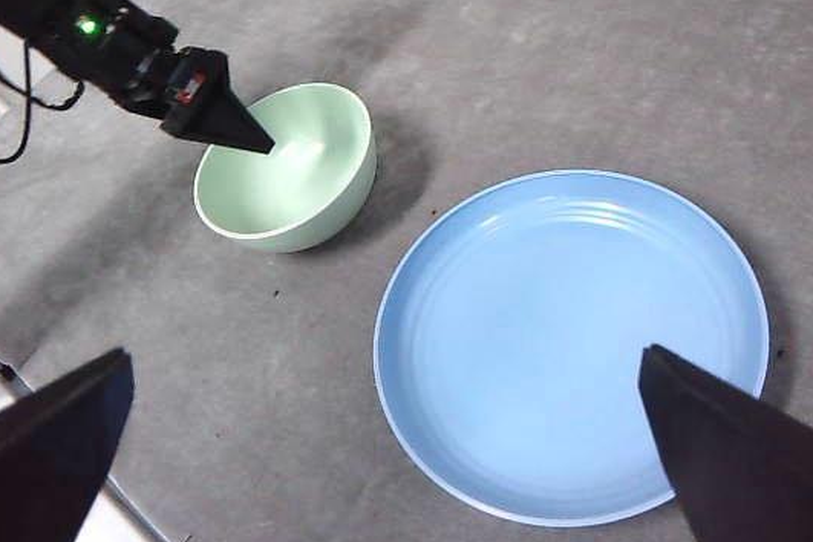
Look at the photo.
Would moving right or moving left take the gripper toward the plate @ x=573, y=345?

right

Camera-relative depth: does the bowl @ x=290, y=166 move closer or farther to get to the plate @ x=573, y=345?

closer

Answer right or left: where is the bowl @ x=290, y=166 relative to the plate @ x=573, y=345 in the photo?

left

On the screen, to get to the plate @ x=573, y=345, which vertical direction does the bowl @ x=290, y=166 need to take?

down

